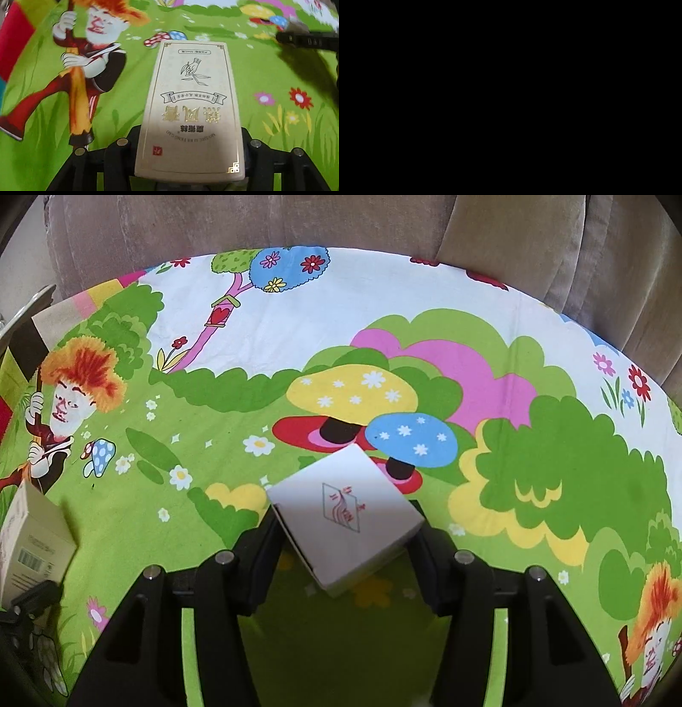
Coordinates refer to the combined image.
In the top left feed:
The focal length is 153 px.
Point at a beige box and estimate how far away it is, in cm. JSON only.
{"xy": [191, 107], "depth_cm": 7.8}
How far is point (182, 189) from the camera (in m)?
0.088
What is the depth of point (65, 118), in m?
0.099
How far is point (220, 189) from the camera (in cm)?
8.7
